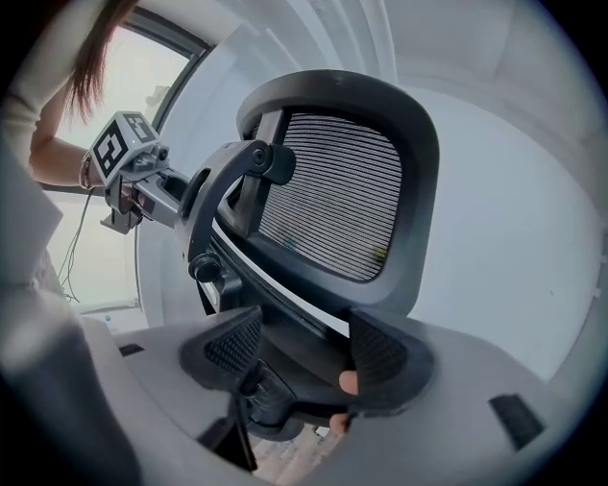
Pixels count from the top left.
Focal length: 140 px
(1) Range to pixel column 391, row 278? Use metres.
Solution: 0.097 metres.
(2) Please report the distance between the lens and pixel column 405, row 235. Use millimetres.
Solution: 97 millimetres.
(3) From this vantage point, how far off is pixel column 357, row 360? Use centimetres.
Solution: 7.1 centimetres.
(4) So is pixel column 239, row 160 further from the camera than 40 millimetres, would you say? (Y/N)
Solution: Y.
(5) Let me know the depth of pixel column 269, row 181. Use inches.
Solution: 4.4 inches.
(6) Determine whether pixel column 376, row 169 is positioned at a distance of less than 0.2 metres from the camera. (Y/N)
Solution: Y.
